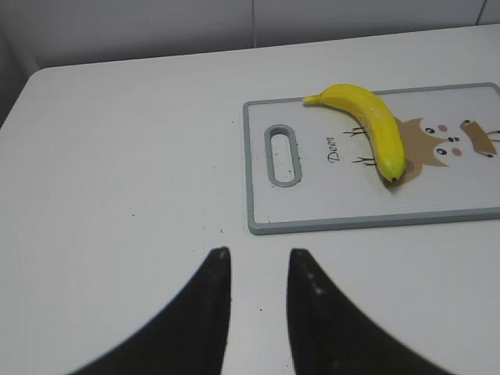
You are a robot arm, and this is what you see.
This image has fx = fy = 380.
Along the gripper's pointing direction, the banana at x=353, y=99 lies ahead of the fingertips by 40.1 cm.
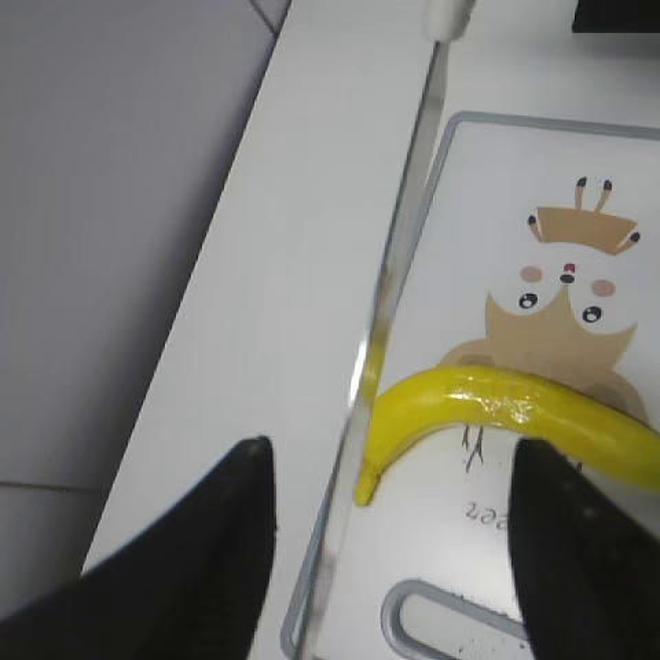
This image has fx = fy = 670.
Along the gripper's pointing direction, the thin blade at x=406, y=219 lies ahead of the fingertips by 33.6 cm.
